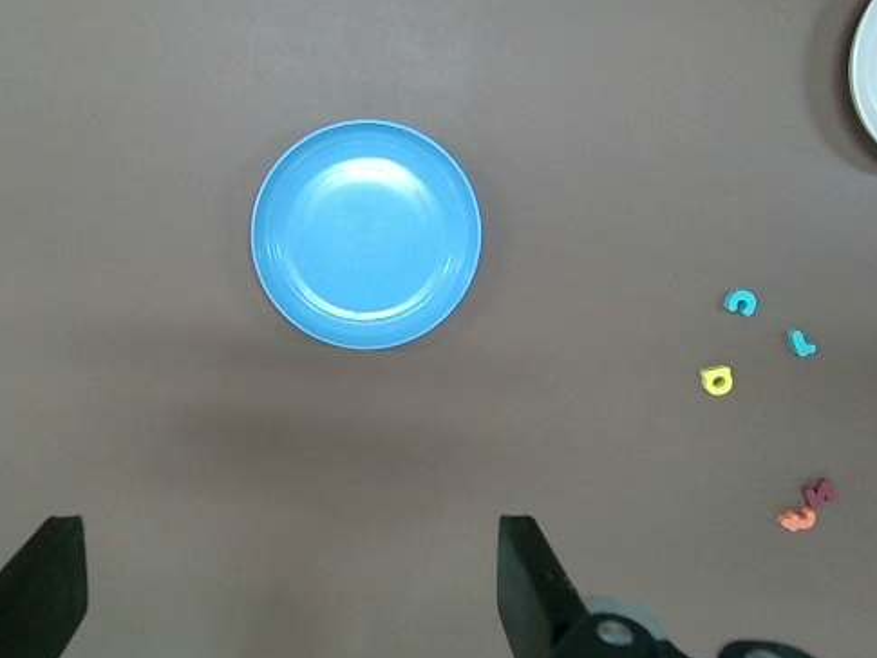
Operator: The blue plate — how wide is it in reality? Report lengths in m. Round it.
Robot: around 0.20 metres
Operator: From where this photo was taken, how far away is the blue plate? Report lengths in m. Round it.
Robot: around 0.61 metres
